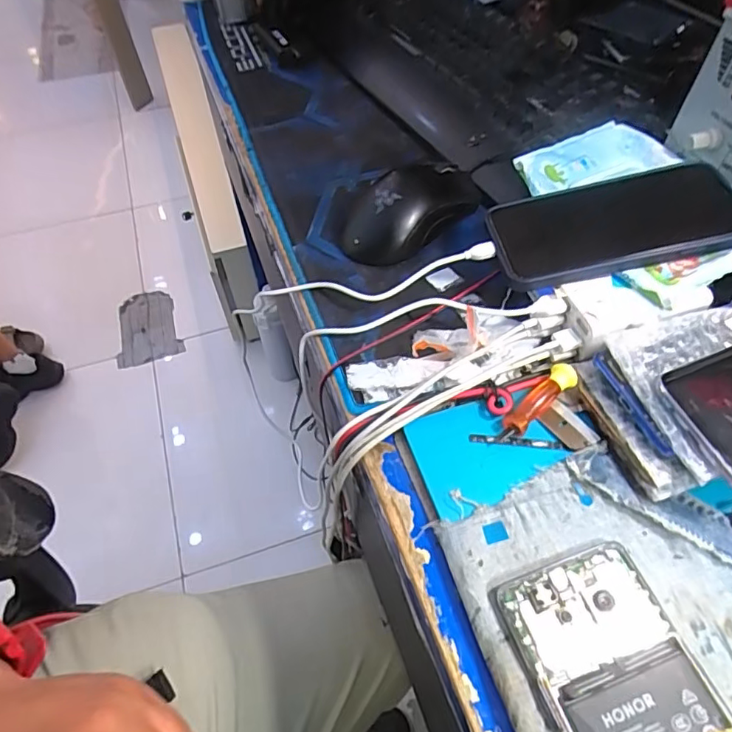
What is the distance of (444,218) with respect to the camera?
0.438 m

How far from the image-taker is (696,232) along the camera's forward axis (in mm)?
347

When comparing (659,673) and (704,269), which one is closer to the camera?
(659,673)

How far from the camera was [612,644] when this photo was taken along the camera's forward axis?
253 millimetres

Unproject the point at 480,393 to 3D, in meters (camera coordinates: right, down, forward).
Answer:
(0.071, 0.017, 0.339)

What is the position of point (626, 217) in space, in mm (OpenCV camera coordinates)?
(176, -101, 367)

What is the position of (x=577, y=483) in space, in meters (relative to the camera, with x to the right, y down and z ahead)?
(0.119, 0.066, 0.306)

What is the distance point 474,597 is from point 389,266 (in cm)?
25.4

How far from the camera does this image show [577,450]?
314mm

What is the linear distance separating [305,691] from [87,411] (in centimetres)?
114.8

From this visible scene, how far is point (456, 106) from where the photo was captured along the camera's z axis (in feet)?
1.742

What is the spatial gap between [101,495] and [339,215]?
3.906ft

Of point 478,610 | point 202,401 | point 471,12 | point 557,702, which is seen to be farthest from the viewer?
point 202,401

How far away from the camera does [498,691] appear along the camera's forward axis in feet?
0.835

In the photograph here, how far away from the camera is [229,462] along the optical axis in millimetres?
1514

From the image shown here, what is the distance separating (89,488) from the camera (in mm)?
1360

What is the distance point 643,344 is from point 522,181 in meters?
0.194

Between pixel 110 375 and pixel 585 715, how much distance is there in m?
1.400

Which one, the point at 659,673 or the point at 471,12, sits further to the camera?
the point at 471,12

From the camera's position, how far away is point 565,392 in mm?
340

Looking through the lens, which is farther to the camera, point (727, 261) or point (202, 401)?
point (202, 401)

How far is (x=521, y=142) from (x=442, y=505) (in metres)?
0.335

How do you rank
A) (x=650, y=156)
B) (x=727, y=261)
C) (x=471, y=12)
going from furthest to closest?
(x=471, y=12), (x=650, y=156), (x=727, y=261)
